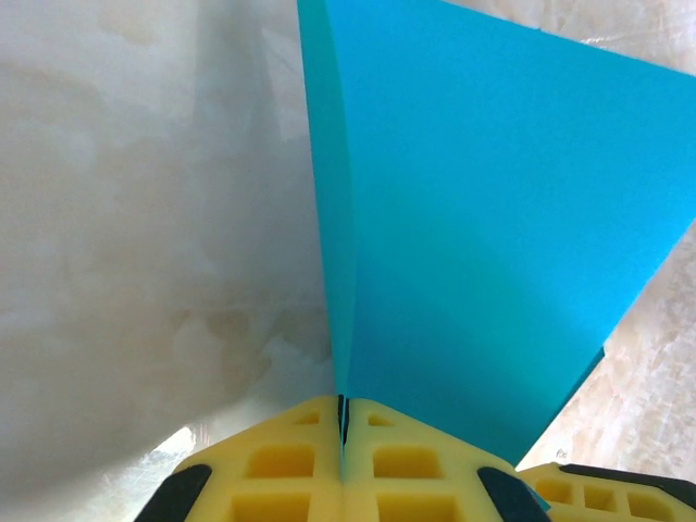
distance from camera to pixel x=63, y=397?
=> roughly 3 in
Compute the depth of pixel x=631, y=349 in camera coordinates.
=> roughly 10 in
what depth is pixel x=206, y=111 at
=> roughly 3 in
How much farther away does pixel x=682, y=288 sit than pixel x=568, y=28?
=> roughly 6 in
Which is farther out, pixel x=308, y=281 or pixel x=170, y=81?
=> pixel x=308, y=281
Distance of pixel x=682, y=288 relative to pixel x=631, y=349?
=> roughly 3 in
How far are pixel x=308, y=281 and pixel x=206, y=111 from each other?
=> roughly 2 in
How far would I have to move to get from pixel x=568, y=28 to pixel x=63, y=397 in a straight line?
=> roughly 8 in
